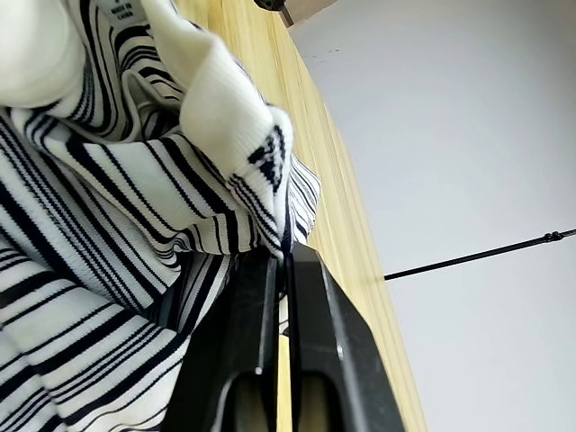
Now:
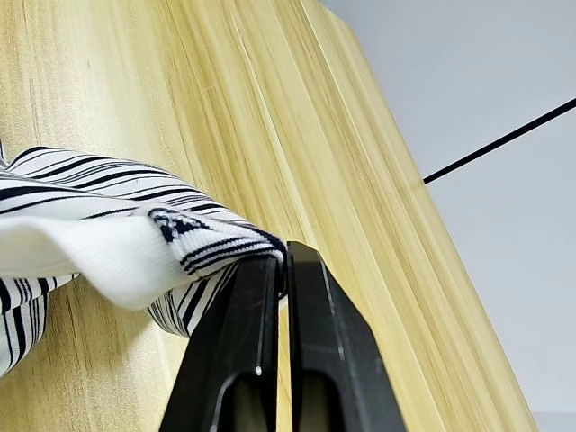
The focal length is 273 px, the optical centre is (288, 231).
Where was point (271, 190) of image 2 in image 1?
[330, 261]
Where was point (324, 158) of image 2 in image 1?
[348, 244]
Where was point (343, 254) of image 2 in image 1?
hidden
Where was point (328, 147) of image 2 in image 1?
[348, 236]
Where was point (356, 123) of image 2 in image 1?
[357, 222]
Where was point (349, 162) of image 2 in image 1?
[357, 251]
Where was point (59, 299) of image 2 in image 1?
hidden
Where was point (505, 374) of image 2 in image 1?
out of view
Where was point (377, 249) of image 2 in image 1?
[375, 329]
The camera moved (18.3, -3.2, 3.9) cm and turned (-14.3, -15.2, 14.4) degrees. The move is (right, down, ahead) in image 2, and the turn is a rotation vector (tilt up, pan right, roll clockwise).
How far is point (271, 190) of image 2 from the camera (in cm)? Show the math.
Match in image 1: (330, 261)
Lens distortion: small
Corrected for the turn = (330, 261) rotated by (14.3, 15.2, -14.4) degrees = (408, 170)
Shift in x = 408 - 271 = 137 px
Pixels from centre = 408 - 288 = 120 px
Depth = (focal length * move right - pixels from centre * move ahead) / shift = (273 * 18.3 - 120 * 3.9) / 137 = (4995.9 - 468) / 137 = 4527.9 / 137 = 33.1 cm
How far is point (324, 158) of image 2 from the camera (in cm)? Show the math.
Match in image 1: (348, 244)
Lens distortion: small
Corrected for the turn = (348, 244) rotated by (14.3, 15.2, -14.4) degrees = (426, 146)
Shift in x = 426 - 324 = 102 px
Pixels from centre = 426 - 288 = 138 px
Depth = (focal length * move right - pixels from centre * move ahead) / shift = (273 * 18.3 - 138 * 3.9) / 102 = (4995.9 - 538.2) / 102 = 4457.7 / 102 = 43.7 cm
